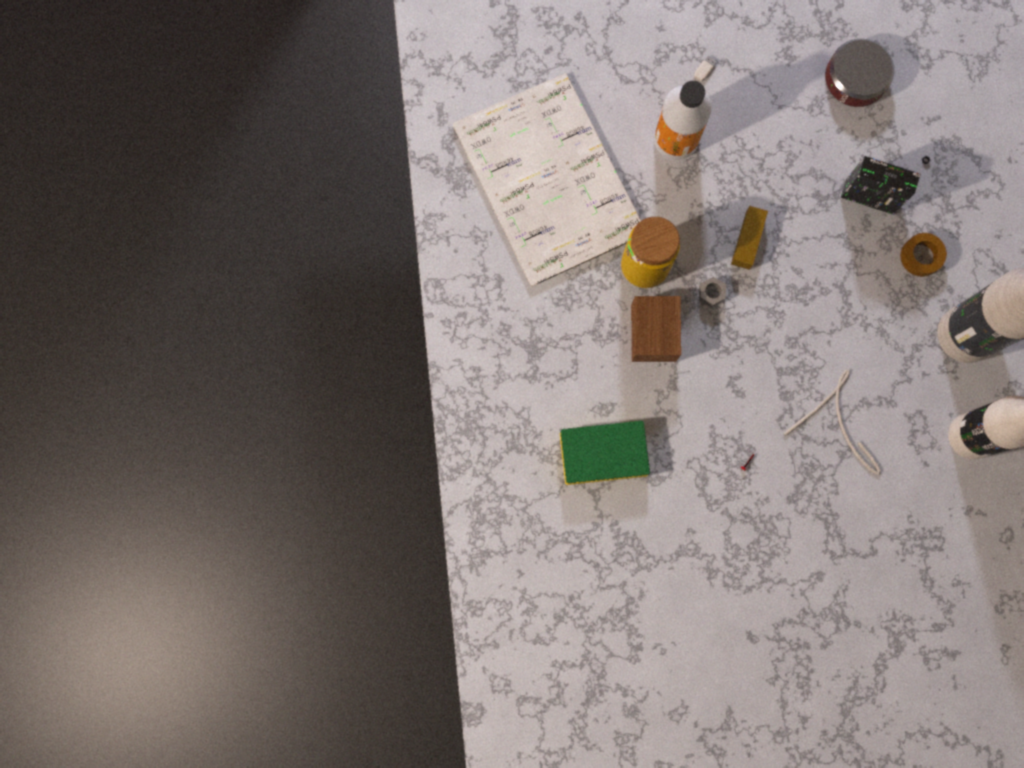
Which is farther from the spot the photo was taken from, the point at (x=174, y=542) or the bottle at (x=682, y=120)?
Answer:
The point at (x=174, y=542)
Which is farther from the spot the photo was taken from, the point at (x=393, y=554) or the box at (x=880, y=185)?
Answer:
The point at (x=393, y=554)
So how far away from us is the nut at (x=712, y=300) in this picture? Give it in feet.
Answer:
5.1 ft
